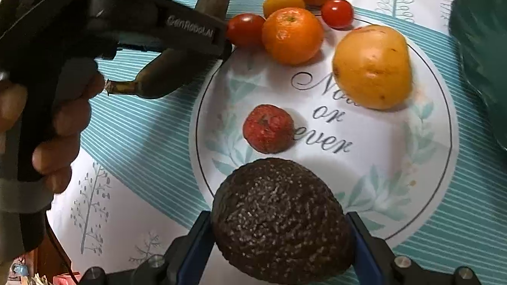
Question: Looking at the picture, what's the actual width of the avocado located at x=281, y=227? A rough figure will do. Spell it out.
Answer: five centimetres

